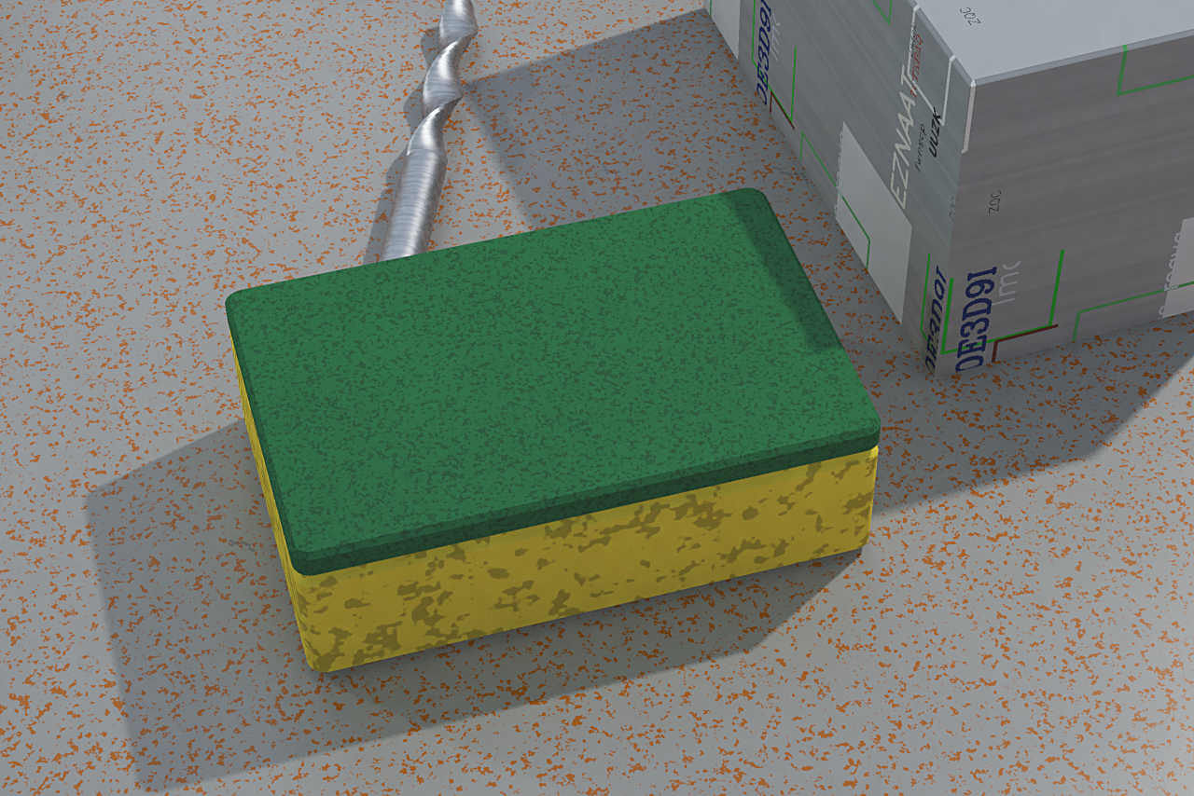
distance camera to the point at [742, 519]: 42.9 centimeters
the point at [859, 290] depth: 49.5 centimeters
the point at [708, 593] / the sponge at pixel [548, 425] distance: 4.5 centimeters
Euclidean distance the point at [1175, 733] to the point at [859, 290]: 12.0 centimeters
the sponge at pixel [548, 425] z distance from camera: 42.3 centimeters
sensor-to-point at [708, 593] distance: 44.0 centimeters
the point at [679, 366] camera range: 43.3 centimeters
